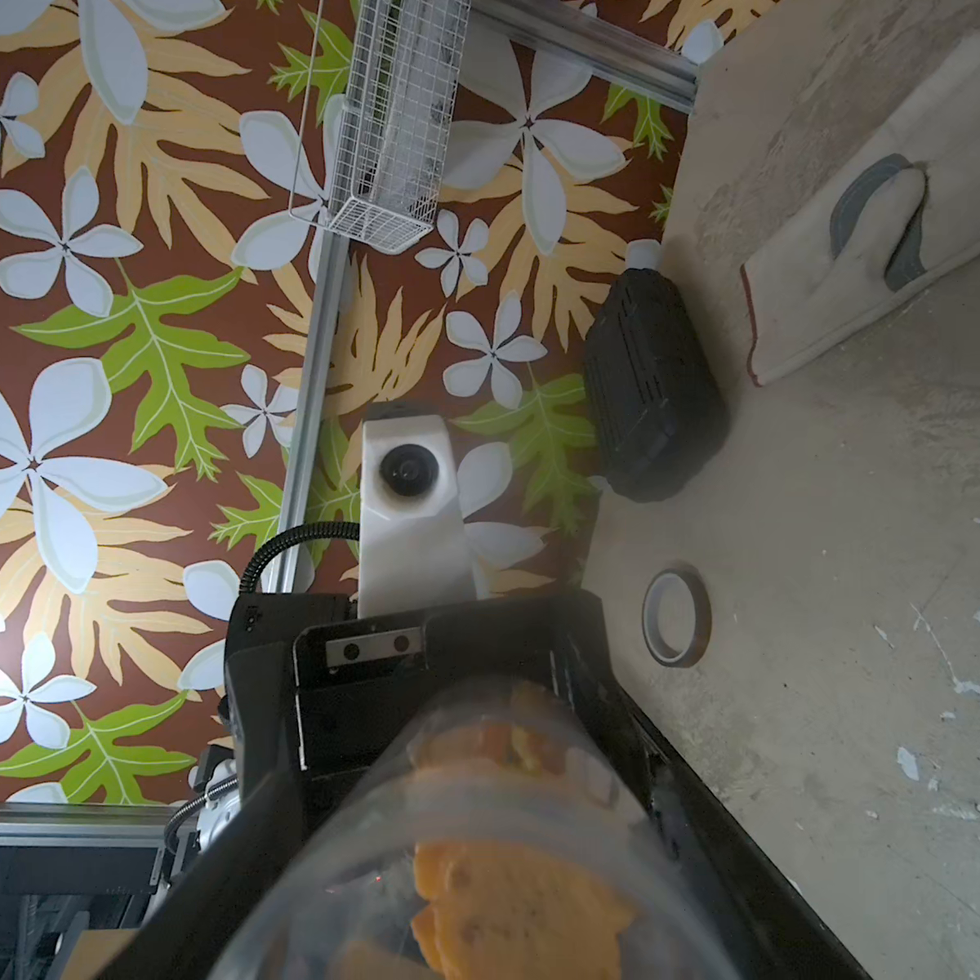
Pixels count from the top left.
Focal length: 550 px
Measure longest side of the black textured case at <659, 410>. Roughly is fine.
About 25 centimeters, I think.

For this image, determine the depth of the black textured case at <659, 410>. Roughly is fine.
The black textured case at <659, 410> sits about 54 centimeters away.

